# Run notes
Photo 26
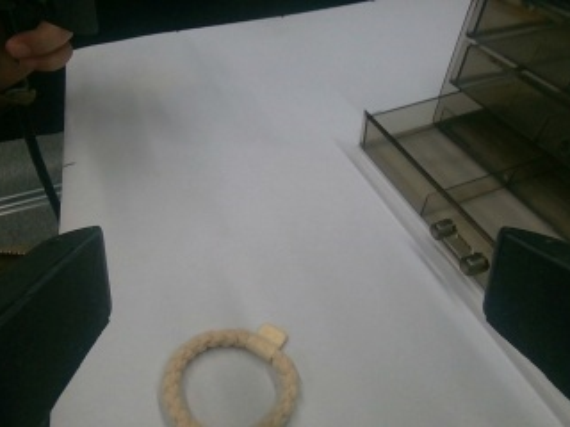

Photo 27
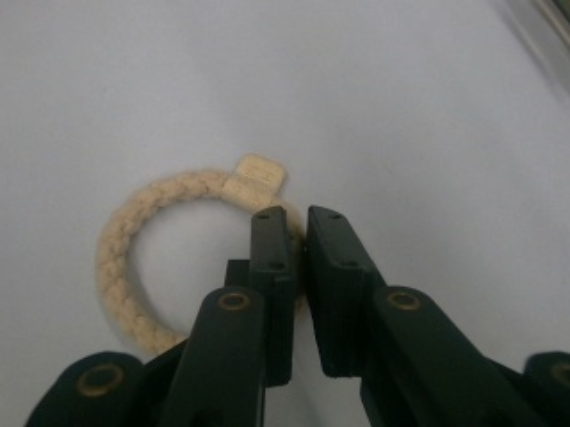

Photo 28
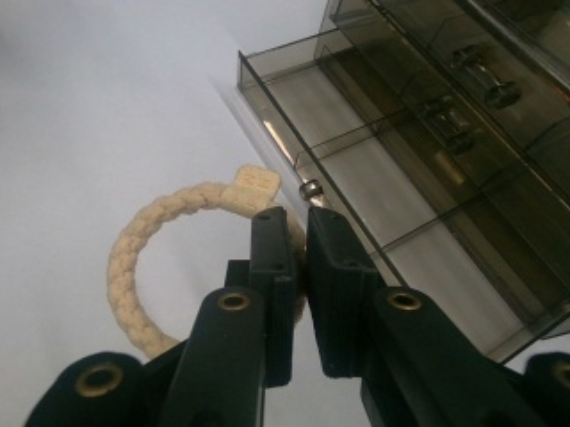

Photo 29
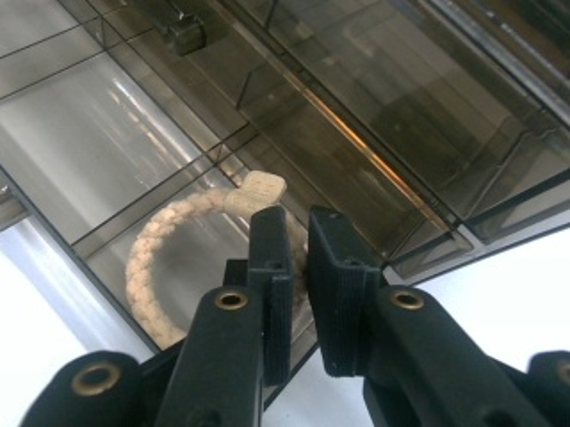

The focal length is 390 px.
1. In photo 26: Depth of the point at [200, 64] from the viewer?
0.383 m.
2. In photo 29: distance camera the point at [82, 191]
0.137 m.
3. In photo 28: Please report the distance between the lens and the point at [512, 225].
0.208 m.
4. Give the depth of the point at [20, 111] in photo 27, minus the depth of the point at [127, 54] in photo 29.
-0.046 m.
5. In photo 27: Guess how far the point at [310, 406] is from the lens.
0.104 m.
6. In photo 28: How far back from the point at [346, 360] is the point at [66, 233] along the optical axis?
0.120 m.
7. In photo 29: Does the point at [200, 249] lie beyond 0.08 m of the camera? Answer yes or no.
Yes.
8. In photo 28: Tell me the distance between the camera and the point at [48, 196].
0.204 m.
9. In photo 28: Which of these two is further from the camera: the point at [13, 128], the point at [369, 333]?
The point at [13, 128].
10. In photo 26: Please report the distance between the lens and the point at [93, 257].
0.078 m.
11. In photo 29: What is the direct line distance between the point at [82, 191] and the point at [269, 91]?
0.078 m.
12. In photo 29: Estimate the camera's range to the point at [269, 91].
0.118 m.
